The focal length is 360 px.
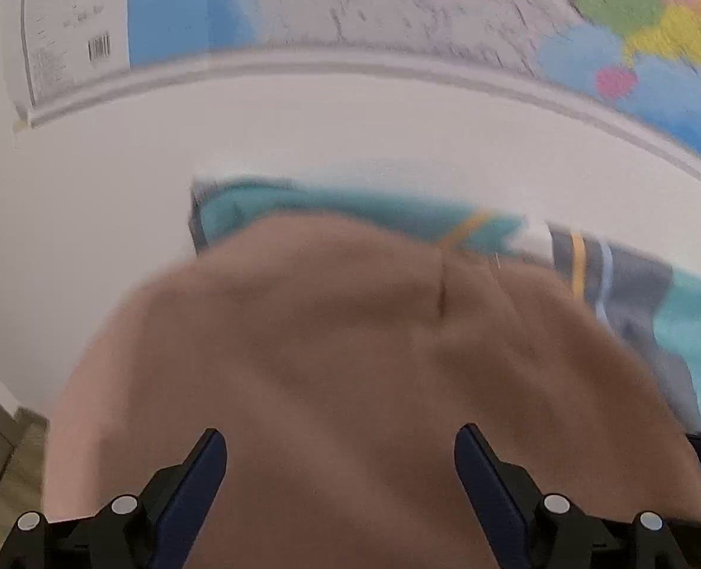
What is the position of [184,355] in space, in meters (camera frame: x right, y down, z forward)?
(-0.082, 0.033, 0.163)

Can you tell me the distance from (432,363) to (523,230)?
0.520 feet

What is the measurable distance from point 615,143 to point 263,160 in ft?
0.892

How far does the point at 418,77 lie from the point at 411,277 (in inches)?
5.49

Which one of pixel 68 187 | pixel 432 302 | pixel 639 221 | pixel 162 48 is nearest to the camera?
pixel 432 302

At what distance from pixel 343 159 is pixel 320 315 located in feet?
0.434

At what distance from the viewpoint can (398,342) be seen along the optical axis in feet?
0.544

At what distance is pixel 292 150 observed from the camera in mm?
254

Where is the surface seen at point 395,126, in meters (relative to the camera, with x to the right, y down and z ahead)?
(0.032, -0.111, 0.236)

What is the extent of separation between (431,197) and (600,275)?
0.521 feet

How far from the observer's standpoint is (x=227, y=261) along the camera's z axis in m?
0.204

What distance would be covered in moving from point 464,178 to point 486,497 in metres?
0.221

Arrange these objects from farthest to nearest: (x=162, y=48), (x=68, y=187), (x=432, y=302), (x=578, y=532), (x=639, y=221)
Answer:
1. (x=68, y=187)
2. (x=639, y=221)
3. (x=162, y=48)
4. (x=432, y=302)
5. (x=578, y=532)

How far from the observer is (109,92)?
0.224m

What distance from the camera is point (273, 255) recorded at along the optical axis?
206mm

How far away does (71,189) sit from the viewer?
0.921 feet

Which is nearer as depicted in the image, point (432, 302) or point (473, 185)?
point (432, 302)

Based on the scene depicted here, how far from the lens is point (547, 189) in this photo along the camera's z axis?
0.243 meters

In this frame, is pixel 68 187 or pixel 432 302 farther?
pixel 68 187

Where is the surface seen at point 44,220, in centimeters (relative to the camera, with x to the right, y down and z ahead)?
(-34.8, -9.0, 30.4)

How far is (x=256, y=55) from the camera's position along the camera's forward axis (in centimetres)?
21.2

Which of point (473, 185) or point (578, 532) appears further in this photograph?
point (473, 185)

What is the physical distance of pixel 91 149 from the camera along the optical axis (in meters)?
0.256
